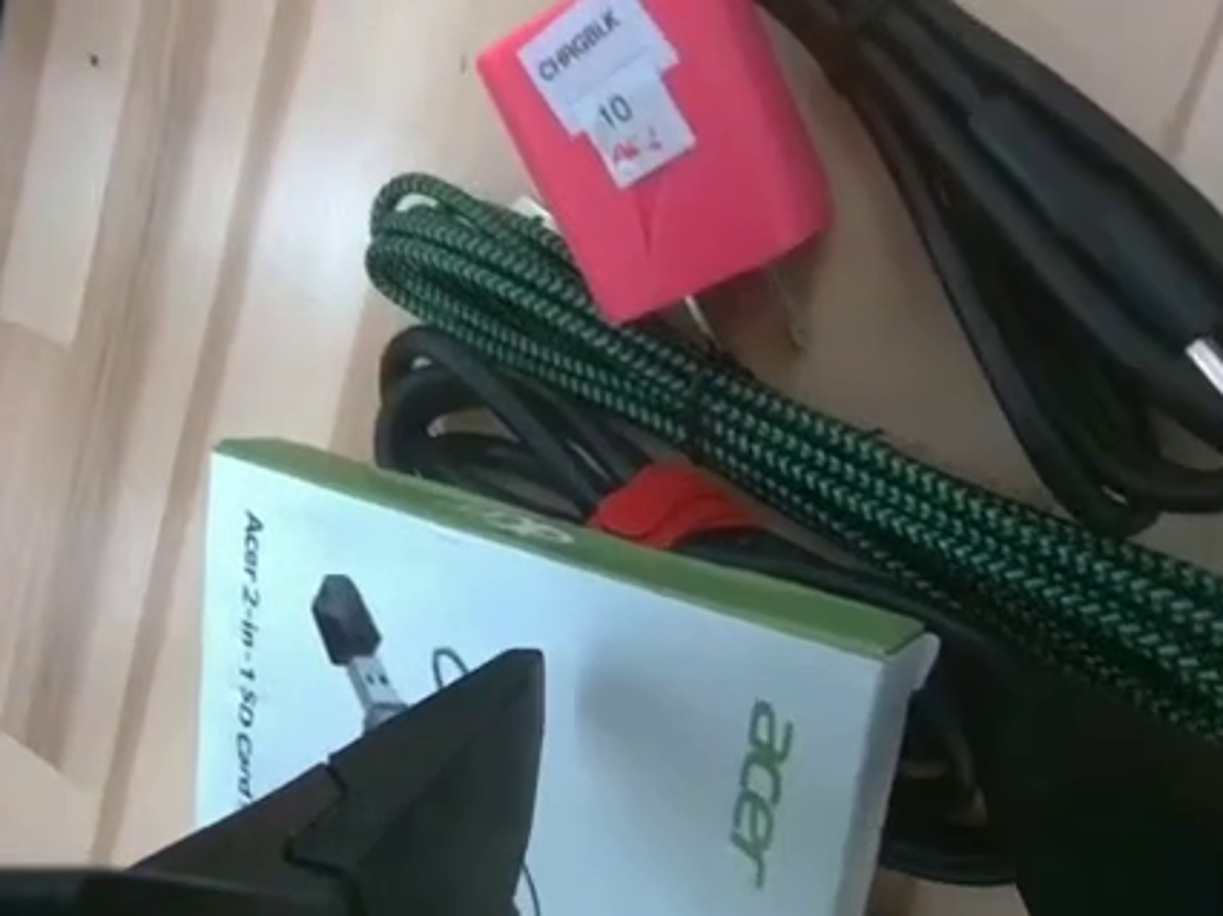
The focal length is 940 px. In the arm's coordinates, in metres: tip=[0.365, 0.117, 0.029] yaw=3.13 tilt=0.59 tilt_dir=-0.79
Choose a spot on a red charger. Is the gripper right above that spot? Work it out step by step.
Red charger: pixel (653, 145)
Going straight down, the gripper lands at: (759, 682)
Error right in the image ≈ -0.014 m
Error up in the image ≈ 0.066 m
Image right, in the arm's axes = (cos(yaw), sin(yaw)) = (cos(3.13), sin(3.13)) = (-1.000, 0.012)
Image up, in the arm's axes = (-sin(yaw), cos(yaw)) = (-0.012, -1.000)
Move = error right × image right + error up × image up = -0.014 × (-1.000, 0.012) + 0.066 × (-0.012, -1.000) = (0.013, -0.066) m
New position = tip + move = (0.365, 0.117) + (0.013, -0.066) = (0.378, 0.051) m
Length of the move = √(0.013² + (-0.066)²) = 0.067 m
Lined up (within 0.02 m)? 0.067 ≥ 0.02, so no
